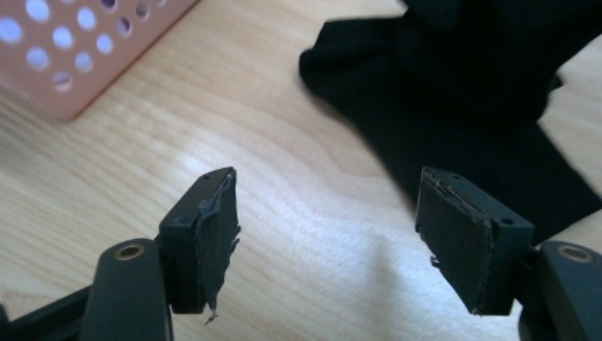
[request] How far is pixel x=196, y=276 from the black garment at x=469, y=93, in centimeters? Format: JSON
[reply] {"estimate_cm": 13.8}
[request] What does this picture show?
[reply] A robot gripper's two dark jaws are open above a light wood-grain surface, with a piece of black fabric at the upper right and part of a pink container with holes at the upper left.
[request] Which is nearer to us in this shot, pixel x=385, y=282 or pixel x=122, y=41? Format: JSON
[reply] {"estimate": "pixel x=385, y=282"}
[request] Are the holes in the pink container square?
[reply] No, they're round.
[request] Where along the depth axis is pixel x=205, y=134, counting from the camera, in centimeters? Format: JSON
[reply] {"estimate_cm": 16.6}
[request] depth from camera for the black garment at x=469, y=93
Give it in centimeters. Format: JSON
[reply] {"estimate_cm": 14.2}
